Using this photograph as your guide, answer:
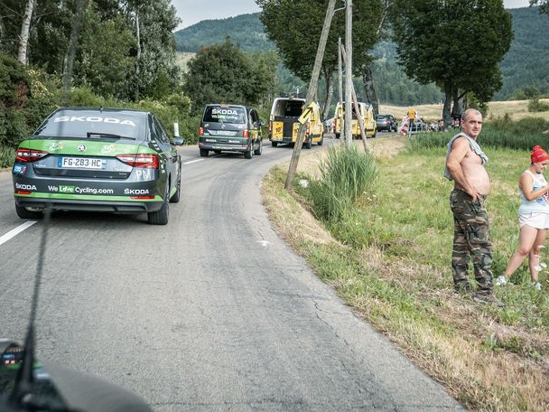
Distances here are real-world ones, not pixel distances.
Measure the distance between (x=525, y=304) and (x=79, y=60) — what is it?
116 feet

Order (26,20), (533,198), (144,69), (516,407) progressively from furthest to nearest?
(144,69) > (26,20) > (533,198) > (516,407)

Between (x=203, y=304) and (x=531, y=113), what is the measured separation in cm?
7585

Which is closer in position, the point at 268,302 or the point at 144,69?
the point at 268,302

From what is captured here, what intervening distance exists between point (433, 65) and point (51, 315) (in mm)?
46776

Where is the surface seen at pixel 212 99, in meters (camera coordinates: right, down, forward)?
(-4.90, -8.41, 47.05)

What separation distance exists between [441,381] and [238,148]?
19670 mm

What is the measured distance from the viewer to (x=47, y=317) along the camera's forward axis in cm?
454

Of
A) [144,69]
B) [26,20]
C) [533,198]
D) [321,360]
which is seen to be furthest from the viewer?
[144,69]

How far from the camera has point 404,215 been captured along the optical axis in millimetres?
11868

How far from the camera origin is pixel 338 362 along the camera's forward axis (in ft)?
13.0

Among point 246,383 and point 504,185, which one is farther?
point 504,185

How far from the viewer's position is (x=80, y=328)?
4.34 meters

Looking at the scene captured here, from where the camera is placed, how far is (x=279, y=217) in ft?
33.0

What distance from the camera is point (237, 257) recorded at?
22.9 ft

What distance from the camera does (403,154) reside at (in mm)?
27954

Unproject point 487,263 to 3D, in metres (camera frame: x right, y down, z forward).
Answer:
(2.11, 0.57, 5.84)

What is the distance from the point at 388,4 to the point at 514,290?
55441mm

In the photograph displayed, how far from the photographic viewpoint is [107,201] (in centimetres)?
763

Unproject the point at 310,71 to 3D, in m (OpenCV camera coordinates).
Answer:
(2.98, -11.21, 49.45)

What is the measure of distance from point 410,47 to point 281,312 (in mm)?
48863

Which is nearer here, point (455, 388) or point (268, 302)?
point (455, 388)

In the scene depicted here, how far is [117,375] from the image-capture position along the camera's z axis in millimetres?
3556
